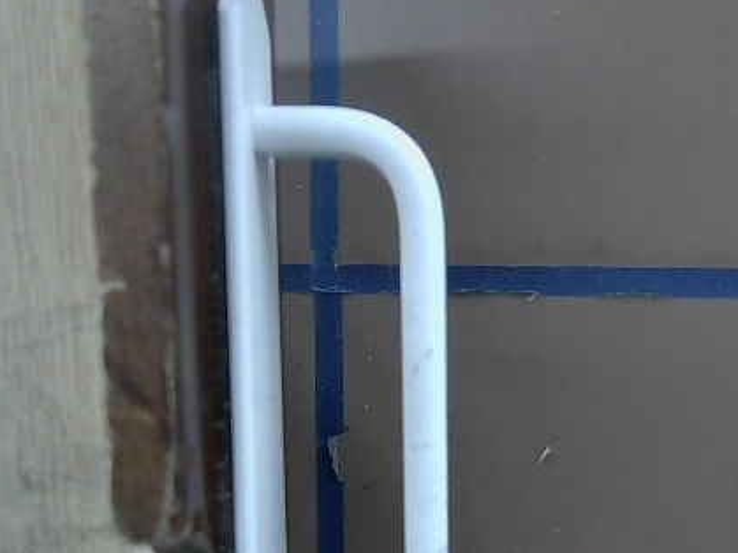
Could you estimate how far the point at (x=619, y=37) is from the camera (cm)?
25.9 cm
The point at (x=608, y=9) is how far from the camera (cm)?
25.9 cm
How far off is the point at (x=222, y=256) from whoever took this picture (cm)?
15.3 cm
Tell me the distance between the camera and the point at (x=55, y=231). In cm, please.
17.9 cm
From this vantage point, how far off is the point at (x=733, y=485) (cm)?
25.6 cm
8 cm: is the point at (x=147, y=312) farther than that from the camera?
yes
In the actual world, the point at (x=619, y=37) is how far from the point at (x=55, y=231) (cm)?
17.9 cm
